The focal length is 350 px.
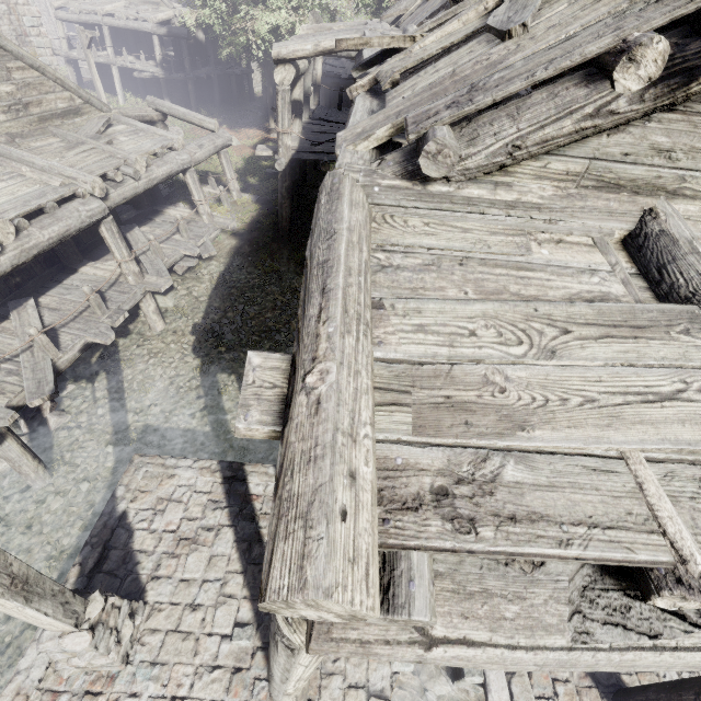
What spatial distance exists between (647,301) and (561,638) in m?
1.91

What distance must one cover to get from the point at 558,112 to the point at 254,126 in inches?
1078

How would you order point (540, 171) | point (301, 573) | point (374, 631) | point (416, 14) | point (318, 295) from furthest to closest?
point (416, 14) > point (540, 171) > point (318, 295) > point (374, 631) > point (301, 573)

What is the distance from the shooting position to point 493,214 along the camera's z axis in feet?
7.87

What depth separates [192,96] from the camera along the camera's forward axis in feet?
82.3

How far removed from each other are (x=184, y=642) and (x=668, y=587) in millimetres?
6084

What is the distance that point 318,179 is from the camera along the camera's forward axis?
17.1 meters

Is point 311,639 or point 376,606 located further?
point 311,639

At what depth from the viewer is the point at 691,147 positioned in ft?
7.22

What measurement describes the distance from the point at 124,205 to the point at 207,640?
13852 millimetres

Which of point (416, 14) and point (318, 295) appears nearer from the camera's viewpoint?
point (318, 295)

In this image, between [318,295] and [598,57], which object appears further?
[598,57]

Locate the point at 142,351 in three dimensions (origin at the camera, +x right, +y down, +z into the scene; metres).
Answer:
(-6.07, 0.02, 10.24)

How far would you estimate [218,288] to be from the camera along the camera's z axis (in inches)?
469

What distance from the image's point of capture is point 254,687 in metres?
4.73

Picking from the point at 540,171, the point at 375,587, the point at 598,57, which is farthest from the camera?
the point at 540,171

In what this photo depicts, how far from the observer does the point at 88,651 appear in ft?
13.9

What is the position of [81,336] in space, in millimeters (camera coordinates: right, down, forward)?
(-6185, -315, 8062)

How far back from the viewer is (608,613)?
1.48 m

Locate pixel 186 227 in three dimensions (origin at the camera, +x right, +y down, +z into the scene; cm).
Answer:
(-539, -406, 1154)

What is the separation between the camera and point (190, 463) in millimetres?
6855

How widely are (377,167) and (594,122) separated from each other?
4.22 ft

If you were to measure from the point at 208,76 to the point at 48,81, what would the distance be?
21589 mm
